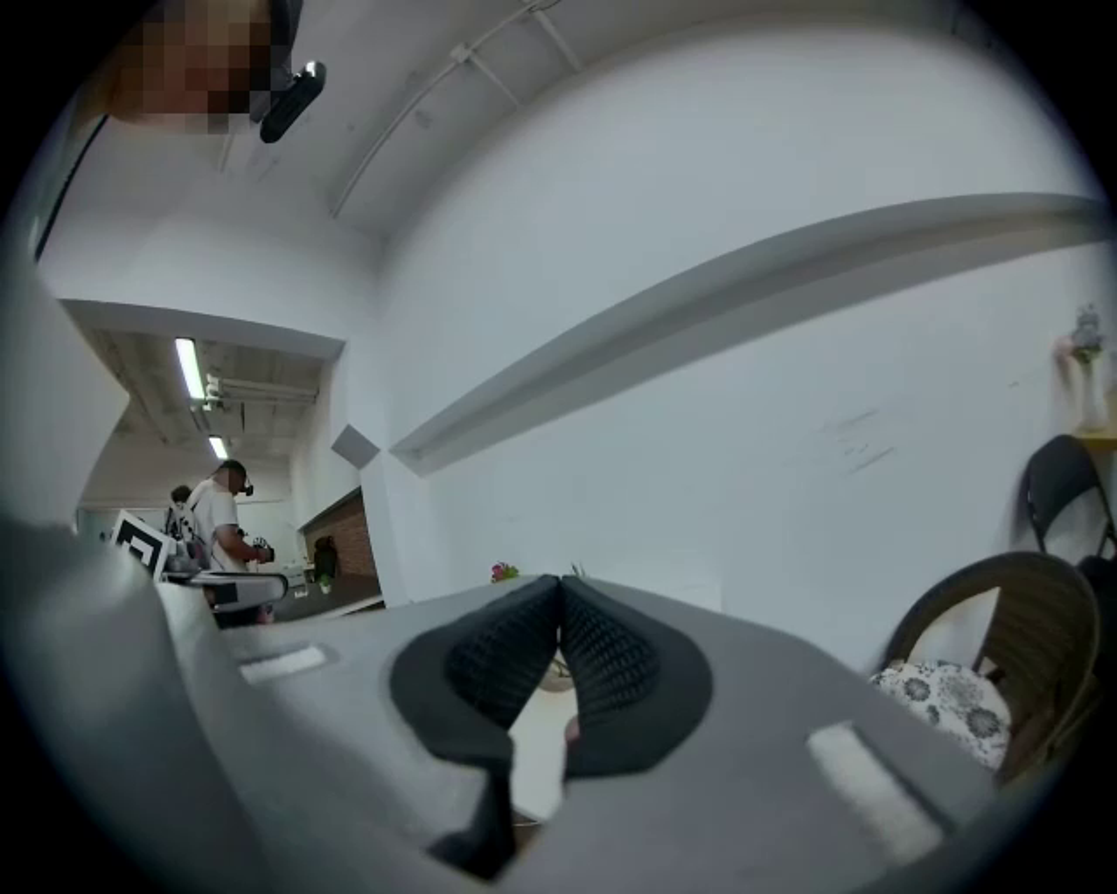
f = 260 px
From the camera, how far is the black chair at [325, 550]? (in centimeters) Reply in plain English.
255.8 centimetres or so.
